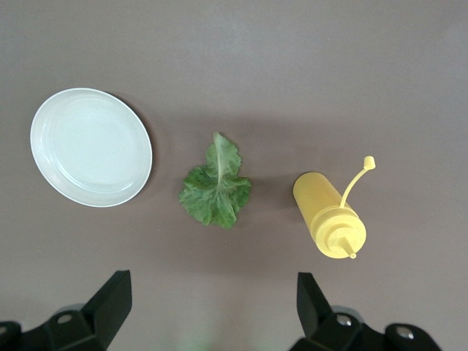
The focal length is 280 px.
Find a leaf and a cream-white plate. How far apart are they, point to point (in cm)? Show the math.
Leaf: pixel (213, 195), depth: about 48.4 cm
Cream-white plate: pixel (91, 145), depth: about 47.4 cm
Gap across the image: about 22.2 cm
Depth gap = 48.4 - 47.4 = 1.0 cm
Distance = sqrt(gap across the image^2 + depth gap^2) = sqrt(22.2^2 + 1.0^2) = 22.2 cm
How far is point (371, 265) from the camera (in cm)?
54.3
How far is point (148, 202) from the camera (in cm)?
51.2
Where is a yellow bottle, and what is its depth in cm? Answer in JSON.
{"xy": [337, 229], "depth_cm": 33.1}
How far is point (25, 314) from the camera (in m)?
0.603
